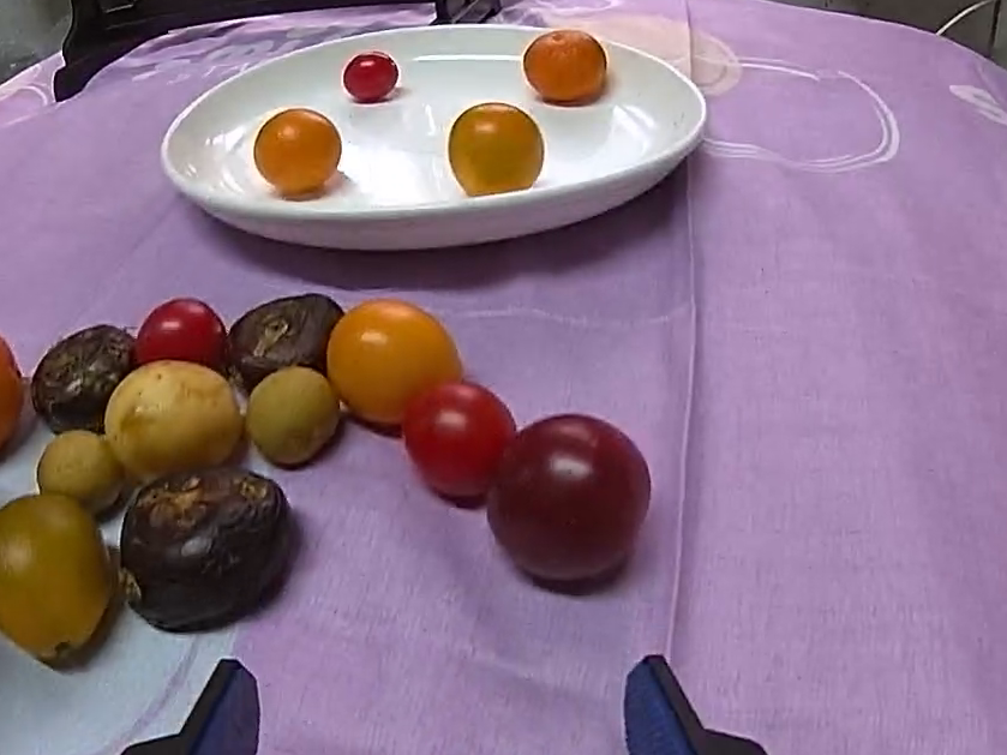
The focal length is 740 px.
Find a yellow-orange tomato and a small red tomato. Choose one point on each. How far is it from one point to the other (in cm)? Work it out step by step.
Yellow-orange tomato: pixel (393, 353), depth ≈ 20.1 cm
Small red tomato: pixel (459, 430), depth ≈ 18.5 cm
Difference in the image plane ≈ 2.9 cm
Depth difference = 20.1 - 18.5 = 1.6 cm
Distance = √(difference in the image plane² + depth difference²) = √(2.9² + 1.6²) = 3.3 cm
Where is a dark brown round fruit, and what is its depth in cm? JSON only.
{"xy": [205, 538], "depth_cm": 16.6}
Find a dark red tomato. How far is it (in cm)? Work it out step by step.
Location: (573, 484)
Opposite edges: (540, 580), (598, 419)
Size in the image = √((598 - 540)² + (580 - 419)²) = 171 px
Physical size ≈ 3.9 cm
Depth = focal length × physical size / size in the image = 740 × 3.9 / 171 = 16.9 cm
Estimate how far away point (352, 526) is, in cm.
19.3
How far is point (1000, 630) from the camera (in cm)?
14.5
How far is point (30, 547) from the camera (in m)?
0.158
